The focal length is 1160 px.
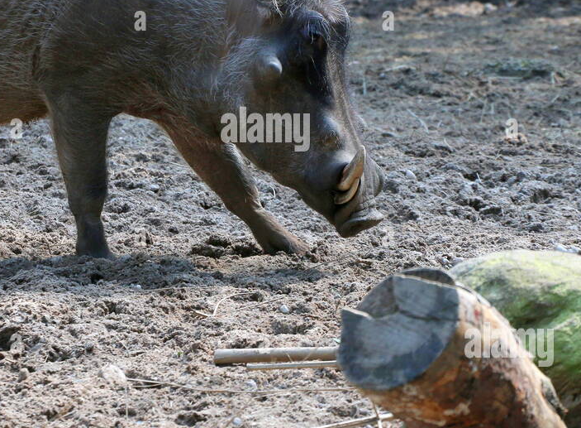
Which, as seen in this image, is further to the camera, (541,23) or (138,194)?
(541,23)

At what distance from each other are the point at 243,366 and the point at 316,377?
22 cm

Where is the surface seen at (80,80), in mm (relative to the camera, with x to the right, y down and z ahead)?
(-776, -492, 4245)

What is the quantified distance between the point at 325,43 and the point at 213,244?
3.37 feet

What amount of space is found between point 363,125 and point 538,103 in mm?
1144

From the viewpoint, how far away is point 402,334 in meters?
2.07

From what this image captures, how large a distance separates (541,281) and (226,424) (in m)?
0.83

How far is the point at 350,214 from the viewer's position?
405 cm

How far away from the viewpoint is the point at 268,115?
401cm

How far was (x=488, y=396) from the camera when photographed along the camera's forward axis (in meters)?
2.15

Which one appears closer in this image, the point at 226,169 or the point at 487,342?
the point at 487,342

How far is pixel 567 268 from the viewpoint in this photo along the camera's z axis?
2755 millimetres

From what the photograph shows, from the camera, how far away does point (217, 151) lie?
4.53 metres

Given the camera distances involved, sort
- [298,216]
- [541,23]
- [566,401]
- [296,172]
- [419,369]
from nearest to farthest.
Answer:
[419,369] < [566,401] < [296,172] < [298,216] < [541,23]

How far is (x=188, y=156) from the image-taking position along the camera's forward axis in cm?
461

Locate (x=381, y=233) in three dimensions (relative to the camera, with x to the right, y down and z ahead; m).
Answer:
(0.36, 0.08, 4.60)

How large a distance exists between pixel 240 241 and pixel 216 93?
771 mm

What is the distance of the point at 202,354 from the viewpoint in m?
3.31

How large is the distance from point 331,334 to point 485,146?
2.61 m

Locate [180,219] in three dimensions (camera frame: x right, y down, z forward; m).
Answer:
(-0.47, 0.02, 4.93)

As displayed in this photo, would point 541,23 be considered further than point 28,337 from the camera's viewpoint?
Yes

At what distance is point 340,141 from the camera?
157 inches

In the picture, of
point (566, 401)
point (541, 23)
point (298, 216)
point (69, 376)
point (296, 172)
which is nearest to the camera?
point (566, 401)
